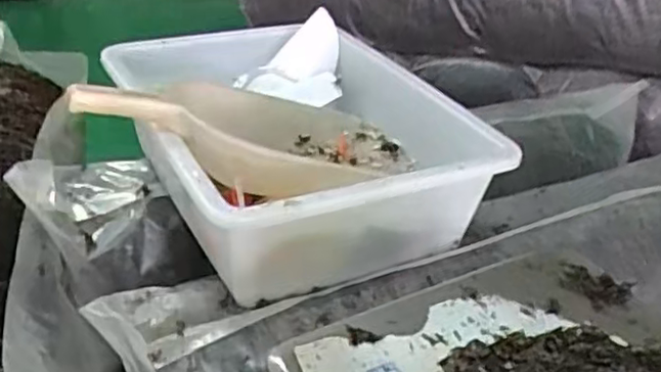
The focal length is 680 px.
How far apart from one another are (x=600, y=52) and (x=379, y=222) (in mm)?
808

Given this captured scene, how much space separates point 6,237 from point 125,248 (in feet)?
0.495

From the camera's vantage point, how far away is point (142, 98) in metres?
0.545

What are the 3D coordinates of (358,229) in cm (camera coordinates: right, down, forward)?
(2.3, 3.5, 54.7)

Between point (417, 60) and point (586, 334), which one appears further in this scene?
point (417, 60)

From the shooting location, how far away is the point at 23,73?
0.945 m

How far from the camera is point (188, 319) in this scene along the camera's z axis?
1.753 feet

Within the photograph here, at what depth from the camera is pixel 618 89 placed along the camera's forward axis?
1.043 m

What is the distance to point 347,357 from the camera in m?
0.368

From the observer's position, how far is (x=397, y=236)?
1.922ft

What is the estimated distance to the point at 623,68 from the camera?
1.214m

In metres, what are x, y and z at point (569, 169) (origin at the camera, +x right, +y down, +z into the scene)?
(0.312, -0.022, 0.892)

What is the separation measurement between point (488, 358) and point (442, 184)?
0.228 m

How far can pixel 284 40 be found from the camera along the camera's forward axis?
2.700 ft

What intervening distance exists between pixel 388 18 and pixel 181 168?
805 mm

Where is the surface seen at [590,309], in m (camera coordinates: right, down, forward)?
(0.160, 0.076, 0.420)

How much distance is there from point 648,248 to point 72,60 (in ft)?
2.553

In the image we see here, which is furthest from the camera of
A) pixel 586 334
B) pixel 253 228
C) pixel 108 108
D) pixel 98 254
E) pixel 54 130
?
pixel 54 130

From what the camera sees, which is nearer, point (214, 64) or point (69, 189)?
point (69, 189)

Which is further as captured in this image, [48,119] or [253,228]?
[48,119]

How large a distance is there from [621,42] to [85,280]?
96.7 cm

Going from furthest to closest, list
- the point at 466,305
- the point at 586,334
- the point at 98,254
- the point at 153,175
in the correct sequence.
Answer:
the point at 153,175, the point at 98,254, the point at 466,305, the point at 586,334

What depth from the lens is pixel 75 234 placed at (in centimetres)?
63.3
